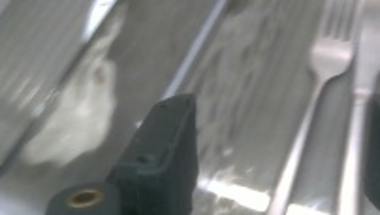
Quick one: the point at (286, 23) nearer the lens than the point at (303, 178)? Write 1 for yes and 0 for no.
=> 0
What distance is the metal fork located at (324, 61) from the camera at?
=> about 23 centimetres
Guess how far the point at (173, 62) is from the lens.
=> about 24 centimetres
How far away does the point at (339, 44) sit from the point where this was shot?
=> about 23 centimetres
